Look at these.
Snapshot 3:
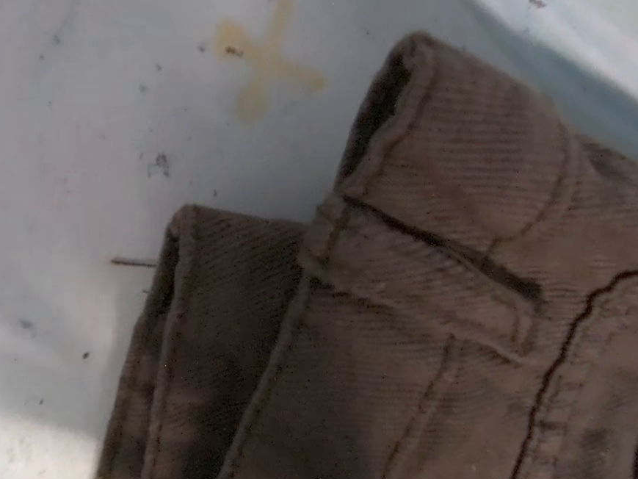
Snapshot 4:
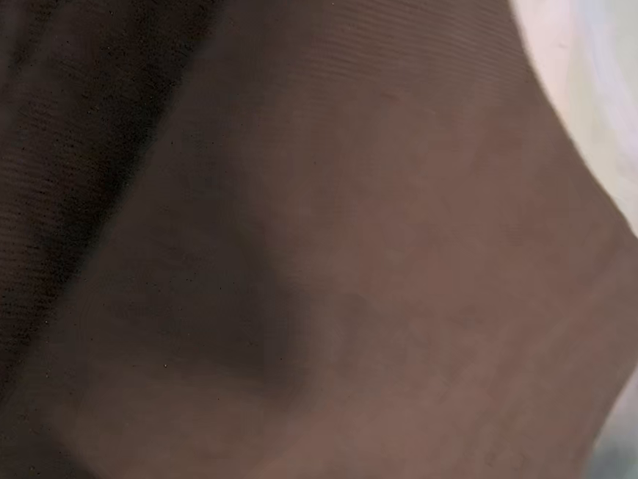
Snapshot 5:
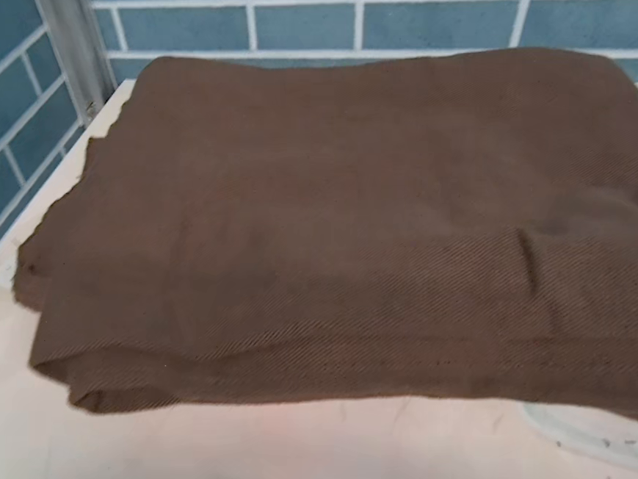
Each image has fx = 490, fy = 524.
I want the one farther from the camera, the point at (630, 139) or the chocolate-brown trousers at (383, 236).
In terms of distance to the camera, between the point at (630, 139) and the chocolate-brown trousers at (383, 236) the larger belongs to the point at (630, 139).
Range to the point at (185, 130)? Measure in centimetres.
The z-distance from the camera to the point at (185, 130) is 29.5 cm.
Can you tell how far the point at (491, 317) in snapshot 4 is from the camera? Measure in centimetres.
From where the picture was taken, the point at (491, 317) in snapshot 4 is about 18.6 cm away.
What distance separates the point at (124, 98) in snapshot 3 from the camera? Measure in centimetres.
The distance between the lens and the point at (124, 98) in snapshot 3 is 9.9 cm.
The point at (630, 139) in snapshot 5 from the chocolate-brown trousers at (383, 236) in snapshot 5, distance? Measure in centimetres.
The distance from the point at (630, 139) in snapshot 5 to the chocolate-brown trousers at (383, 236) in snapshot 5 is 17.2 cm.
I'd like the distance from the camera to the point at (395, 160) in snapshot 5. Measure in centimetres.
The camera is separated from the point at (395, 160) in snapshot 5 by 29.8 cm.
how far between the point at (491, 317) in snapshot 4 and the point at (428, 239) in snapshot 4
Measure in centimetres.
As the crow flies, the point at (491, 317) in snapshot 4 to the point at (428, 239) in snapshot 4 is 5.8 cm.
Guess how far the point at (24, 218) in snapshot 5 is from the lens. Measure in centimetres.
Seen from the camera, the point at (24, 218) in snapshot 5 lies at a depth of 30.7 cm.
